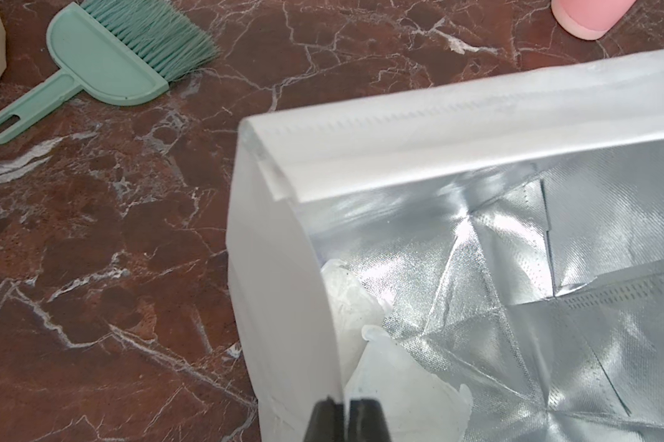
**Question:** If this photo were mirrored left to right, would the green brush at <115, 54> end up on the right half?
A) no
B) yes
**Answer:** B)

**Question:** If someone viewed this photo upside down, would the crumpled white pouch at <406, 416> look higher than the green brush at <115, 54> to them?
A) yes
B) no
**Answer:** A)

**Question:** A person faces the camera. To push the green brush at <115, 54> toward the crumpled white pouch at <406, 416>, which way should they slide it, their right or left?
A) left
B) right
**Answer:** A)

